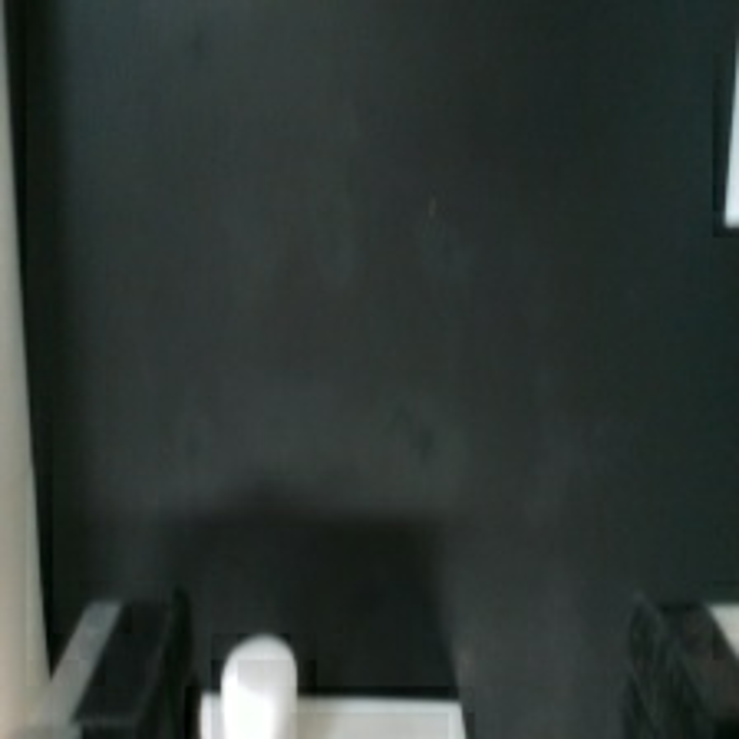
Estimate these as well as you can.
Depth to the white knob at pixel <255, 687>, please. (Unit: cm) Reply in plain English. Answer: 13.0 cm.
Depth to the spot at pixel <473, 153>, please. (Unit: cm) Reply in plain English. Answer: 14.1 cm.
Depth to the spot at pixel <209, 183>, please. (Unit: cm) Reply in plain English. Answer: 14.3 cm.
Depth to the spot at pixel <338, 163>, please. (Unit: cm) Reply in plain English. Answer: 14.2 cm.
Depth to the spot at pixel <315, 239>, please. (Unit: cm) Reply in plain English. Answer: 14.4 cm.
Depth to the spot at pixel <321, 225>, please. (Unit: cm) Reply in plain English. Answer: 14.4 cm.
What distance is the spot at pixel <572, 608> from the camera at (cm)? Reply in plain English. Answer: I'd say 15.6 cm.
